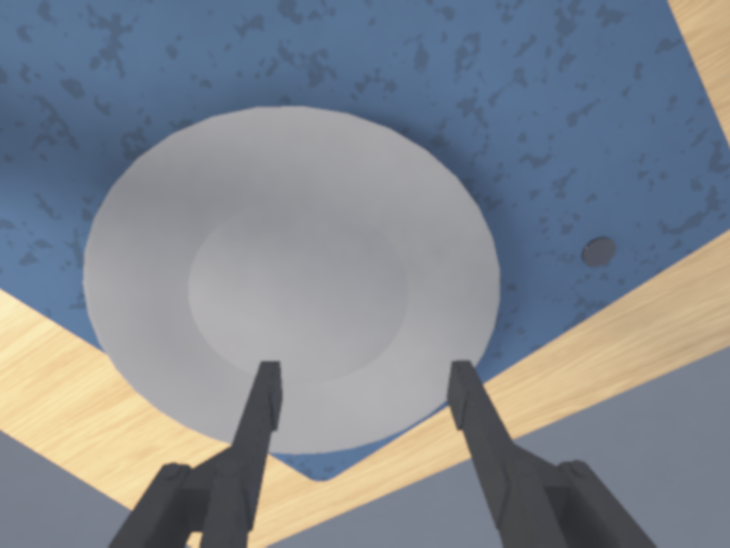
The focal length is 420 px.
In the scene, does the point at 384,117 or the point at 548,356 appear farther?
the point at 548,356

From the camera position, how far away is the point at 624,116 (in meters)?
0.241

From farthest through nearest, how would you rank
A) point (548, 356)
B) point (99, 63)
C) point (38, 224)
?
point (548, 356), point (38, 224), point (99, 63)

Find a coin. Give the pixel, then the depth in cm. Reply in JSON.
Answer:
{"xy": [598, 251], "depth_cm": 28.1}

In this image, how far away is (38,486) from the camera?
1.592 meters

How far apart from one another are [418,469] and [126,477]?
10.15 inches

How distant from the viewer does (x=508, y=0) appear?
20.8cm

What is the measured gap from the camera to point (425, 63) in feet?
0.715

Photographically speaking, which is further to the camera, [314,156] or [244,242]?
[244,242]

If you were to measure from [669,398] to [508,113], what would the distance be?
5.982 ft

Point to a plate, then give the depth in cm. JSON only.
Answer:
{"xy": [291, 276], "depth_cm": 26.8}

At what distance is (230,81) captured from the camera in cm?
21.3

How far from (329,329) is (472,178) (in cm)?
13.6

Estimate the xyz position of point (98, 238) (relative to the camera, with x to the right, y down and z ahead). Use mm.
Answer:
(-147, -20, 224)

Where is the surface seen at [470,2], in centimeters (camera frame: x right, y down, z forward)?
(5.1, -13.2, 20.6)

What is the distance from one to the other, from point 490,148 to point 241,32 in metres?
0.146

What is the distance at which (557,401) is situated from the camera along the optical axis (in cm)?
35.2

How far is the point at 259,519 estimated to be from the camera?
1.322 feet

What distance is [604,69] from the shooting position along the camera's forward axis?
8.96 inches
